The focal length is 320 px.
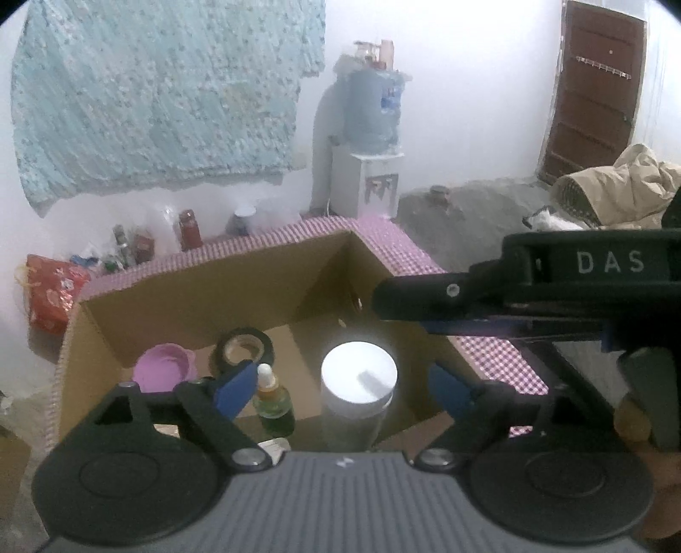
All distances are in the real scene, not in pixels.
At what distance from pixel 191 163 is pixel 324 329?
45.95 inches

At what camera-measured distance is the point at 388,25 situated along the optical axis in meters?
1.181

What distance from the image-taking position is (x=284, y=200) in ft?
5.103

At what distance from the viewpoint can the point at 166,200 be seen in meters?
1.222

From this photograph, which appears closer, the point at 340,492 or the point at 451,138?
the point at 340,492

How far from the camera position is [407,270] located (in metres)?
0.490

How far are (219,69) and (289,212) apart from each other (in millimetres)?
791

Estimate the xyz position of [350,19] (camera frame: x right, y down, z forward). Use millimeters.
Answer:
(36, -1263, 1095)

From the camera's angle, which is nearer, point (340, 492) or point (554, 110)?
point (340, 492)

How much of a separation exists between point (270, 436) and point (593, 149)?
3.102m

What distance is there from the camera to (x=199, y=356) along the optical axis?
34.5cm

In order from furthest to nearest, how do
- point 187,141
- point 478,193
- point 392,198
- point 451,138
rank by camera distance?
point 478,193
point 451,138
point 392,198
point 187,141

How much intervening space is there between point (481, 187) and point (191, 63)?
2114mm

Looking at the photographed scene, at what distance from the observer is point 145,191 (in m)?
1.141

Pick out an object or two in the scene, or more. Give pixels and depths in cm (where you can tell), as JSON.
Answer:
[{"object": "purple cup", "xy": [164, 374], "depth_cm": 30.7}, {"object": "white-lidded jar", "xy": [357, 393], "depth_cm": 20.0}, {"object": "water dispenser", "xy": [372, 169]}, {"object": "brown door", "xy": [596, 89]}, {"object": "cardboard box", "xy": [191, 297], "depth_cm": 31.3}, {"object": "floral cloth", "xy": [161, 93], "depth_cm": 93.2}]

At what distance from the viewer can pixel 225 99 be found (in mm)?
1090

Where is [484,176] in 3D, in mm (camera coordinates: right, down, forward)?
(1099, -874, 2196)

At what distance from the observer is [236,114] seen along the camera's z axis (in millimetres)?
1160
